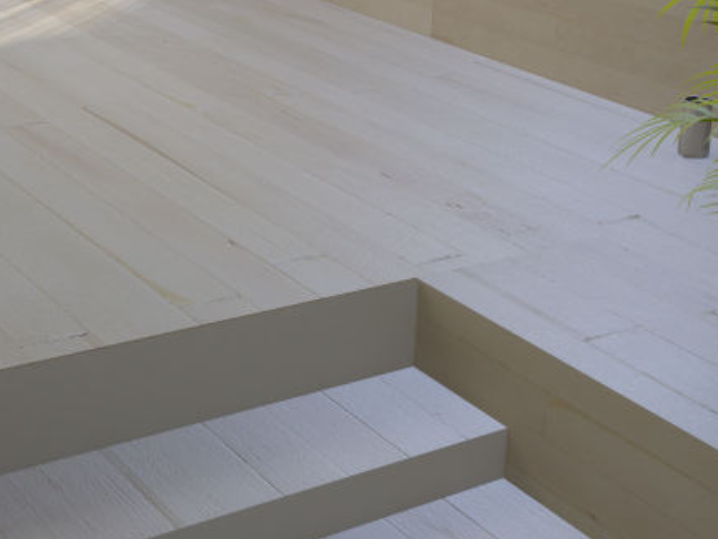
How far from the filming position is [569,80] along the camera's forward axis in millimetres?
4066

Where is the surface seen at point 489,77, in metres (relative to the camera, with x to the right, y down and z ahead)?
(0.37, -0.54, 4.13)

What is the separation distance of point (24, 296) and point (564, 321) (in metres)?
0.92

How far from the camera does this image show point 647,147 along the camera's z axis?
11.6 ft

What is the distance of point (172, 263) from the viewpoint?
8.89 feet

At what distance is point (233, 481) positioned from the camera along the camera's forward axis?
2.35 m

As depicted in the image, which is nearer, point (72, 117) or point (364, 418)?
point (364, 418)

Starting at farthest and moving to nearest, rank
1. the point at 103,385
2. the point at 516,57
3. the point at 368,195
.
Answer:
the point at 516,57, the point at 368,195, the point at 103,385

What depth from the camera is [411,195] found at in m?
3.13

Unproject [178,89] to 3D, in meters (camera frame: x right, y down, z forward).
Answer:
(-0.47, -0.47, 3.85)

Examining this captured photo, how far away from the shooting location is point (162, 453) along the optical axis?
2.42 m

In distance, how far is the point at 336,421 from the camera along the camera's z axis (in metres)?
2.55

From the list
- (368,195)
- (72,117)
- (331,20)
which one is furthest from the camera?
(331,20)

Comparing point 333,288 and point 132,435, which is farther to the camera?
point 333,288

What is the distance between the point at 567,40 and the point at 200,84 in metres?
1.02

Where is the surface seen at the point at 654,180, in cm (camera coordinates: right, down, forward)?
(66, -20, 330)

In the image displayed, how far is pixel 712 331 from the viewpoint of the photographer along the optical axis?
8.30 ft

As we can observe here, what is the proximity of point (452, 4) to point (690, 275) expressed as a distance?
189 cm

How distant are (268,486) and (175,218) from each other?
0.76 metres

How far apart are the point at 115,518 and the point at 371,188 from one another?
1.12m

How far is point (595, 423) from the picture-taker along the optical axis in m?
2.36

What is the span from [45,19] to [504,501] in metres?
2.65

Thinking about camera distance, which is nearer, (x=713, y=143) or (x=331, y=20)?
(x=713, y=143)
